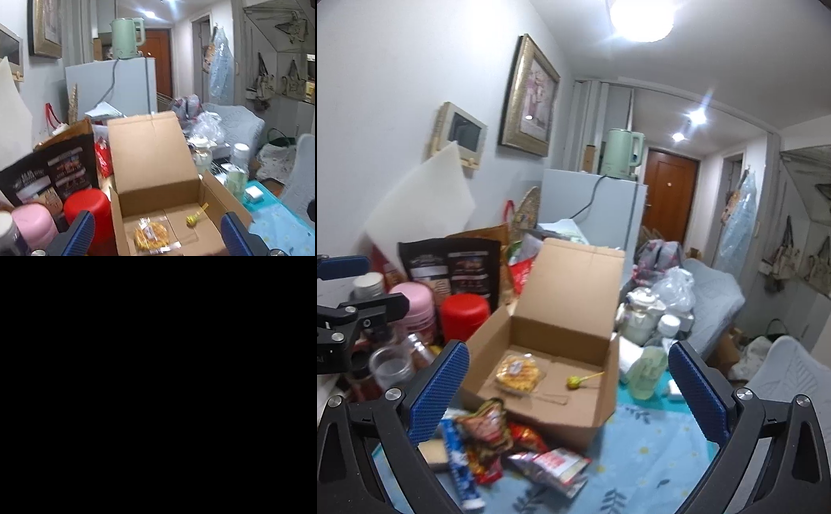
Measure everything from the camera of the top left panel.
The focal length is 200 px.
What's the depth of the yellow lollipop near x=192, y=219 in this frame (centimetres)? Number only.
47.9

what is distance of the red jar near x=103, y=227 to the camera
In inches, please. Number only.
14.1

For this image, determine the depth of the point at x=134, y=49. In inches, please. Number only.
43.4

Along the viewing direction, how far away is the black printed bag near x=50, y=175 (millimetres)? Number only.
384

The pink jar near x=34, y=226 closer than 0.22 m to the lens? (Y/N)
N

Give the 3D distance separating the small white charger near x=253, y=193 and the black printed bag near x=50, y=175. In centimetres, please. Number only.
57.3

